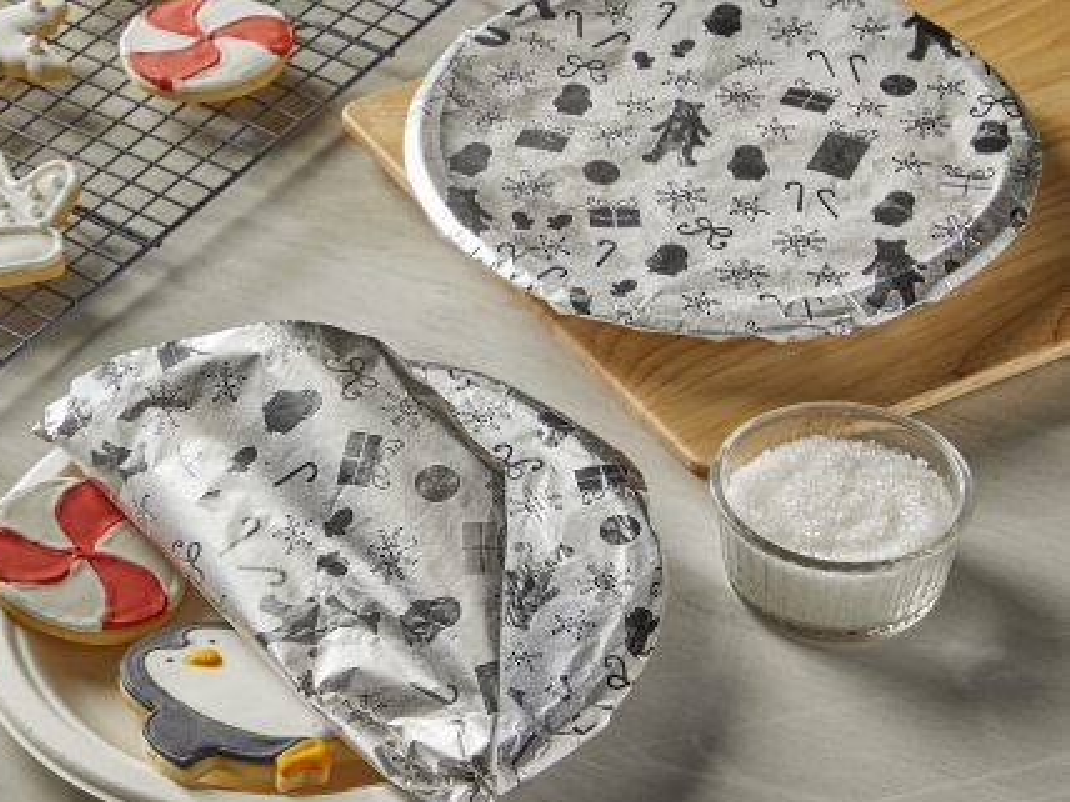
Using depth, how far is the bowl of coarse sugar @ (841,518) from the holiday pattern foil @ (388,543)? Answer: 15.2 centimetres
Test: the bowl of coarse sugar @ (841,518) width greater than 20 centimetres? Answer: No
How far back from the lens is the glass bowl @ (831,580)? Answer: 85.0 centimetres
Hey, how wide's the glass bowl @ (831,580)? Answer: 8.6 centimetres
